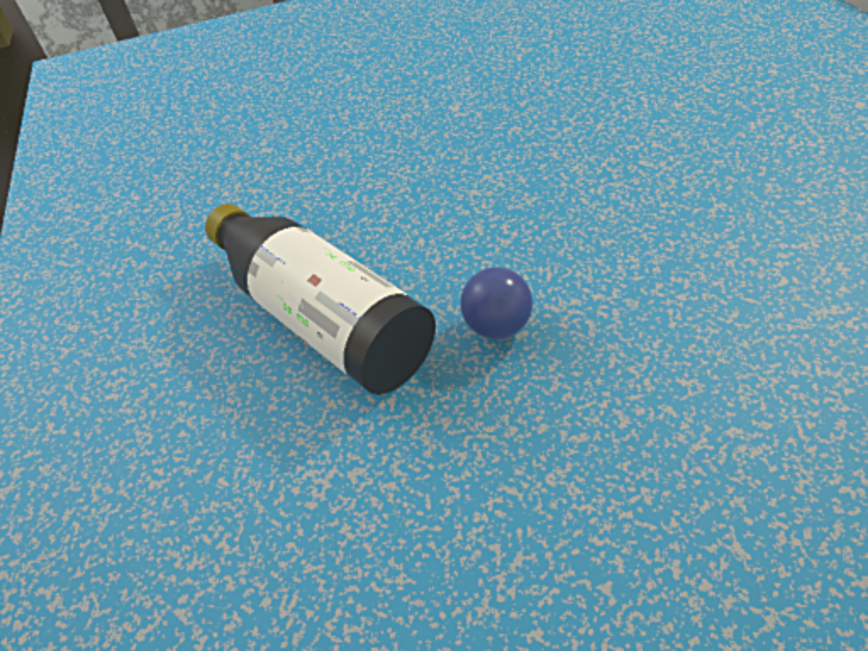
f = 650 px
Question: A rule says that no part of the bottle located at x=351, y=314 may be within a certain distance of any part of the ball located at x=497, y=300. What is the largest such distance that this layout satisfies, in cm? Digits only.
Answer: 2

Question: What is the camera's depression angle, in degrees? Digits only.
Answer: 48

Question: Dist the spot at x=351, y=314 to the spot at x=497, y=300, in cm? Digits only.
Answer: 8

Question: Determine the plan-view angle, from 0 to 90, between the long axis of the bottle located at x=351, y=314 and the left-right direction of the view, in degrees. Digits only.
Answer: 44

